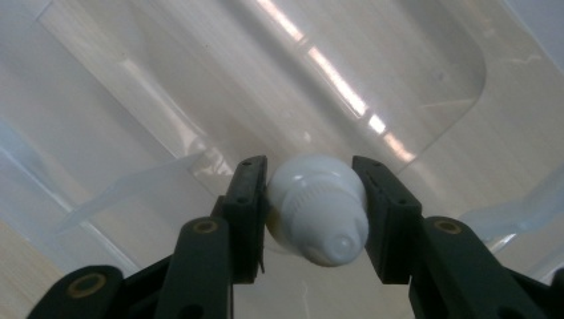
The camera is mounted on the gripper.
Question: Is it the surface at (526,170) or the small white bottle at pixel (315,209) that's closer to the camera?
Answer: small white bottle at pixel (315,209)

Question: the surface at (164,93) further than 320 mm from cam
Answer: No

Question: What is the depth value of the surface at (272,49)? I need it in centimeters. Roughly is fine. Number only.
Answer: 17

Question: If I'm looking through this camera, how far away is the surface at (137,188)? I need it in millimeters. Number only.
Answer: 182

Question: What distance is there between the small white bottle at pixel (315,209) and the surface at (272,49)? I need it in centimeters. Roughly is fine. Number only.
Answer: 12

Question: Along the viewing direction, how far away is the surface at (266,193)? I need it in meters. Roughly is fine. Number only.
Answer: 0.09

